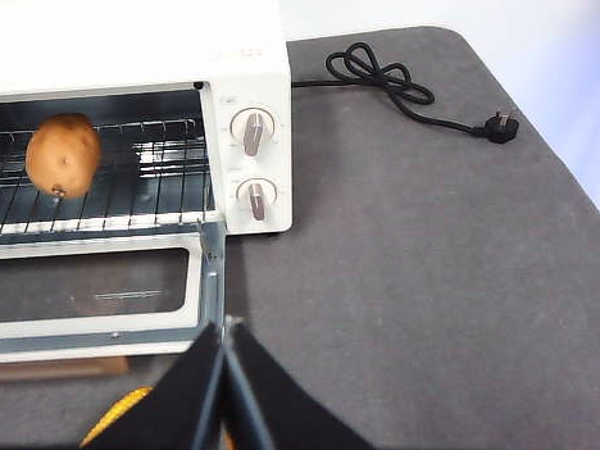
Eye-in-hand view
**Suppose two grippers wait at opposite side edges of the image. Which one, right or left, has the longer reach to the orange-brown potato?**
right

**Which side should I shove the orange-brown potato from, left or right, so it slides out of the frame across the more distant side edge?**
left

